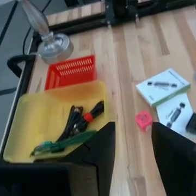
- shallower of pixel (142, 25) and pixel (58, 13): pixel (142, 25)
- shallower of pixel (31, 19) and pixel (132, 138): pixel (132, 138)
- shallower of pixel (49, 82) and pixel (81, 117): pixel (81, 117)
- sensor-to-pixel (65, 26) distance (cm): 76.6
